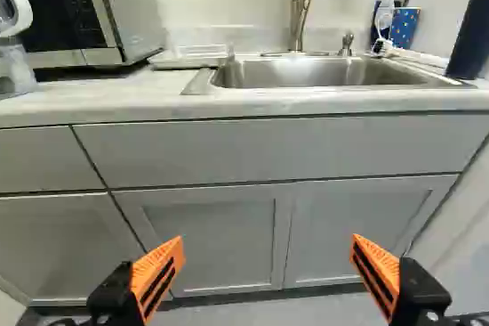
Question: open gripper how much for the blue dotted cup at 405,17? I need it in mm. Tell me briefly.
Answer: Measured across, the blue dotted cup at 405,17 comes to 81mm.

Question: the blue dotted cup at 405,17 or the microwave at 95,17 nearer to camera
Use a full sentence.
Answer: Of the blue dotted cup at 405,17 and the microwave at 95,17, the lower depth value goes to the microwave.

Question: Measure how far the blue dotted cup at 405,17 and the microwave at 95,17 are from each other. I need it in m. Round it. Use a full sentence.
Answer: The blue dotted cup at 405,17 and the microwave at 95,17 sit about 0.89m from each other.

